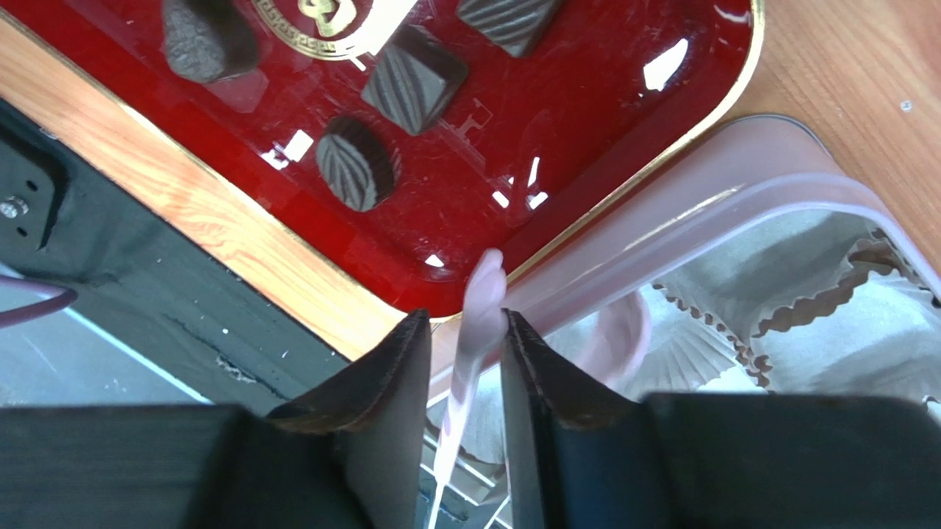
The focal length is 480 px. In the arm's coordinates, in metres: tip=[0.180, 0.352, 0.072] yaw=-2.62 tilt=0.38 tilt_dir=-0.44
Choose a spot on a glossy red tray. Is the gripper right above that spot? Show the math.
Glossy red tray: at (563, 120)
Where the gripper would land: (492, 235)
Gap right in the picture ≈ 0.023 m
Gap up in the picture ≈ 0.049 m
Picture right, in the arm's axes = (cos(yaw), sin(yaw)) = (cos(-2.62), sin(-2.62)) = (-0.867, -0.498)
Picture up, in the arm's axes = (-sin(yaw), cos(yaw)) = (0.498, -0.867)
Move = gap right × picture right + gap up × picture up = 0.023 × (-0.867, -0.498) + 0.049 × (0.498, -0.867) = (0.004, -0.054) m
New position = tip + move = (0.180, 0.352) + (0.004, -0.054) = (0.184, 0.298) m
Length of the move = √(0.004² + (-0.054)²) = 0.054 m
Lined up (within 0.02 m)? 0.054 ≥ 0.02, so no
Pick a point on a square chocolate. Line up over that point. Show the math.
Square chocolate: at (420, 74)
Where the gripper would land: (492, 235)
Gap right in the picture ≈ -0.022 m
Gap up in the picture ≈ 0.064 m
Picture right, in the arm's axes = (cos(yaw), sin(yaw)) = (cos(-2.62), sin(-2.62)) = (-0.867, -0.498)
Picture up, in the arm's axes = (-sin(yaw), cos(yaw)) = (0.498, -0.867)
Move = gap right × picture right + gap up × picture up = -0.022 × (-0.867, -0.498) + 0.064 × (0.498, -0.867) = (0.051, -0.045) m
New position = tip + move = (0.180, 0.352) + (0.051, -0.045) = (0.231, 0.307) m
Length of the move = √(0.051² + (-0.045)²) = 0.068 m
Lined up before the move (within 0.02 m)? 0.068 ≥ 0.02, so no
